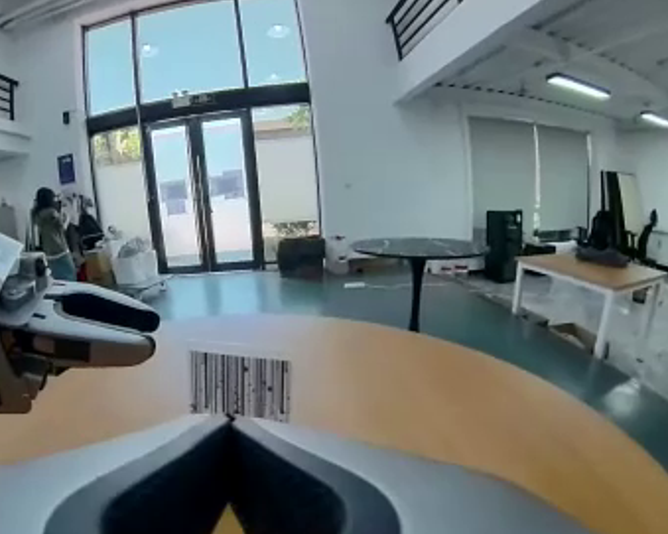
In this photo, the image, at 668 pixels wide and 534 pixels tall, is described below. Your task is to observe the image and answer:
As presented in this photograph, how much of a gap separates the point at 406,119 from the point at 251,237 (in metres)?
2.65

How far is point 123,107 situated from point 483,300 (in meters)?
5.00

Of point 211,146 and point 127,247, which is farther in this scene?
point 211,146

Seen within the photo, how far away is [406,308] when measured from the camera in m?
2.73

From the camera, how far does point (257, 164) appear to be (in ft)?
12.49

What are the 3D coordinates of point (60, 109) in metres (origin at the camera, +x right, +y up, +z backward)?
(-3.595, 2.345, -2.693)

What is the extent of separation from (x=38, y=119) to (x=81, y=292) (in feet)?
16.42

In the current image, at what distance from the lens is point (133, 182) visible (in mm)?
3378

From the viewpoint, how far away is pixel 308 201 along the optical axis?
4.06 meters

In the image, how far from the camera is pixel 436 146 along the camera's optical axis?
13.460 feet

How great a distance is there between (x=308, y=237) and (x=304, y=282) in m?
0.66

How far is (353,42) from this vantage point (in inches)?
139.77

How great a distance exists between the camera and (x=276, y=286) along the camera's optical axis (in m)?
3.34

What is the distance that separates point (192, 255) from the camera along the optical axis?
380.1 centimetres

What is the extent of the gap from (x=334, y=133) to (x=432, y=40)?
1.57 meters

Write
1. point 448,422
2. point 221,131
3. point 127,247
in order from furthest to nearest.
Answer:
point 221,131 → point 127,247 → point 448,422

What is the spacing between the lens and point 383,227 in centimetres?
413.6

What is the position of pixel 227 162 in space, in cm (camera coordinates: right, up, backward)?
(-136.8, 143.8, -370.9)

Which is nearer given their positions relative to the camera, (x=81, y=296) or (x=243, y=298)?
(x=81, y=296)

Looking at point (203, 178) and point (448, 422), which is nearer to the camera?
point (448, 422)

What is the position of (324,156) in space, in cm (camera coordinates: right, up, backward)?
(-8.3, 141.6, -378.1)

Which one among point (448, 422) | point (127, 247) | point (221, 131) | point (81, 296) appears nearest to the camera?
point (81, 296)

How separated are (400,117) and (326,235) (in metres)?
1.88
